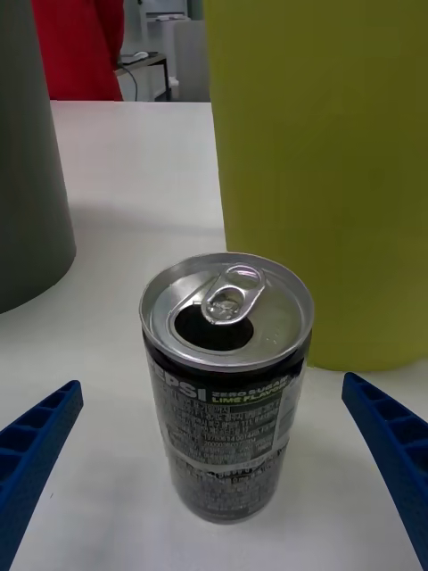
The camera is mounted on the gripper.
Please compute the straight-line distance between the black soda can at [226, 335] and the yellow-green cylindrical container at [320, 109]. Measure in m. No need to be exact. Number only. 0.09
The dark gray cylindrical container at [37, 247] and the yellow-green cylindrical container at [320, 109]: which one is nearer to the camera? yellow-green cylindrical container
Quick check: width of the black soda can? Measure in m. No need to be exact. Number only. 0.05
